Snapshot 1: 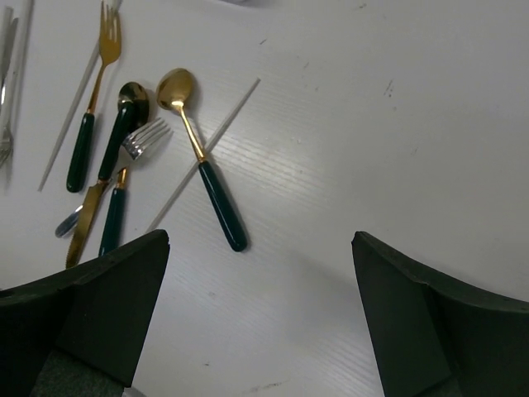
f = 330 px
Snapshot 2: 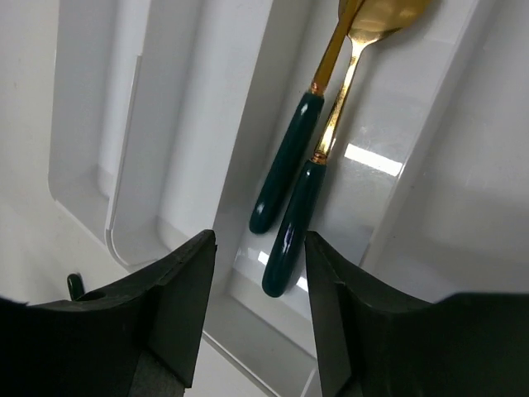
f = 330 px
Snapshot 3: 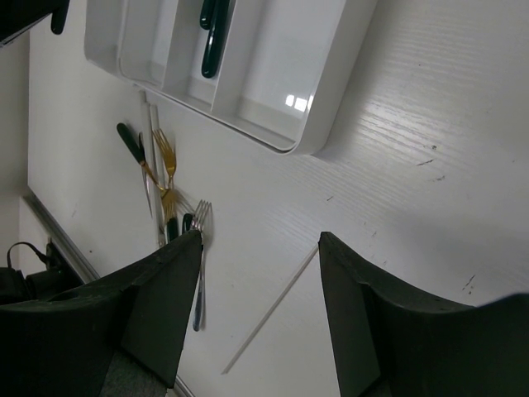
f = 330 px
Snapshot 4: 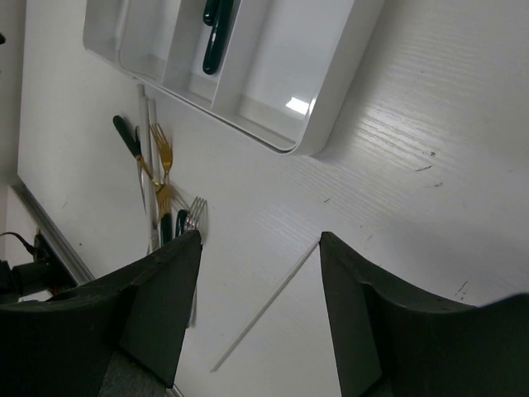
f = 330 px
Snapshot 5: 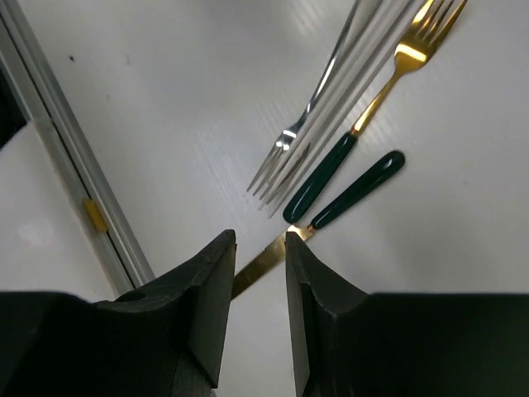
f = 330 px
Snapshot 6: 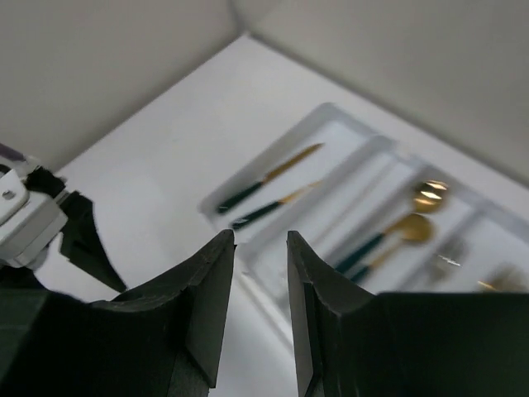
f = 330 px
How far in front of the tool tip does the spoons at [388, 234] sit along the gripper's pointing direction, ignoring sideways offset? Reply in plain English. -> In the pointing direction, the distance still to close between the jaws and the spoons at [388, 234] is 146 millimetres.
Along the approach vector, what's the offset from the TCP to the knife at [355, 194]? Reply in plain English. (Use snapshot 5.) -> The forward distance from the fingertips along the approach axis to the knife at [355, 194] is 72 millimetres.
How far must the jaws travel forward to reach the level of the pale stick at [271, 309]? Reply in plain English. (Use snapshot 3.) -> The forward offset of the pale stick at [271, 309] from the gripper's fingertips along the gripper's axis is 42 millimetres.
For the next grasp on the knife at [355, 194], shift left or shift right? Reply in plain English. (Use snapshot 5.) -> The knife at [355, 194] is positioned to the gripper's right.
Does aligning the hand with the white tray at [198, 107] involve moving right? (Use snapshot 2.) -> no
